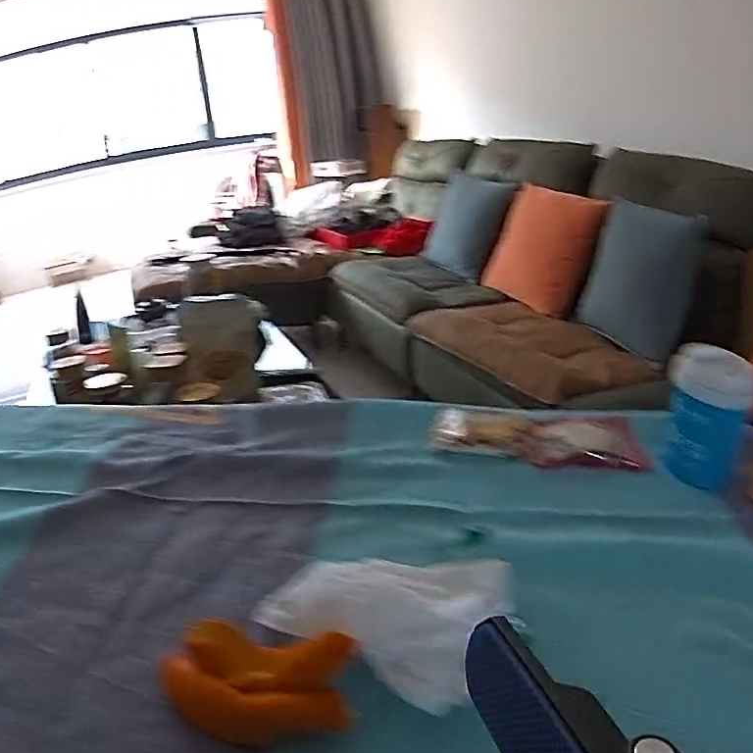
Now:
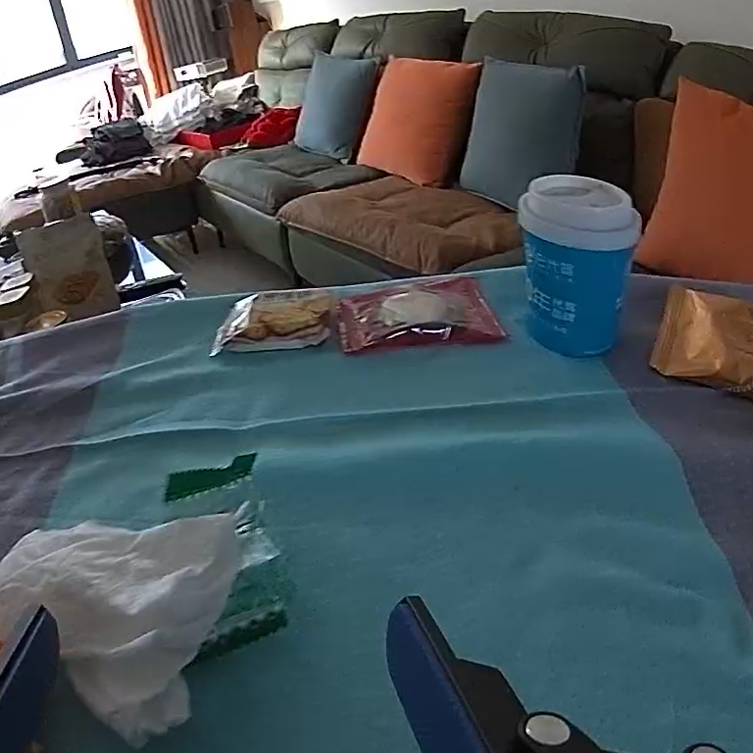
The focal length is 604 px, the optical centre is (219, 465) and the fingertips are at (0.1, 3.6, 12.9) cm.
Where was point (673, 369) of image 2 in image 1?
out of view
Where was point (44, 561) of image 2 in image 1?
[360, 579]
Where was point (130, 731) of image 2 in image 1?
[433, 704]
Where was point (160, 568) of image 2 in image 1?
[450, 593]
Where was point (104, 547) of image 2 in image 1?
[402, 575]
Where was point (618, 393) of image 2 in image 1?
[730, 517]
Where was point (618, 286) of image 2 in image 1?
[735, 436]
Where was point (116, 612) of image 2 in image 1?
[435, 617]
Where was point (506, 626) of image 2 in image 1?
[658, 662]
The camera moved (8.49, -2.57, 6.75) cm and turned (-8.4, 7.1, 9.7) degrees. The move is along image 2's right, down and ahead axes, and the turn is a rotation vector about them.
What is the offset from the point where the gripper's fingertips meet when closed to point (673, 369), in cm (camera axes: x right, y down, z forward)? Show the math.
In image 1: out of view, so can't triangulate
Depth by eye ≈ 22.1 cm
Right of the camera ≈ 21.2 cm
Down from the camera ≈ -4.5 cm
From the fingertips = (right, down, depth) − fingertips = (21.2, -4.5, 22.1) − (0.1, 3.6, 12.9) = (21.1, -8.1, 9.2) cm
Would the fingertips close on that exact spot? no
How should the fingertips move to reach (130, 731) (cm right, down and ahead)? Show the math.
In image 1: (433, 704)
Lens distortion: too large to triangulate
Depth by eye ≈ 14.9 cm
Right of the camera ≈ -2.4 cm
Down from the camera ≈ 7.1 cm
From the fingertips = (right, down, depth) − fingertips = (-2.4, 7.1, 14.9) − (0.1, 3.6, 12.9) = (-2.5, 3.5, 2.0) cm
Would the fingertips close on that exact spot? no
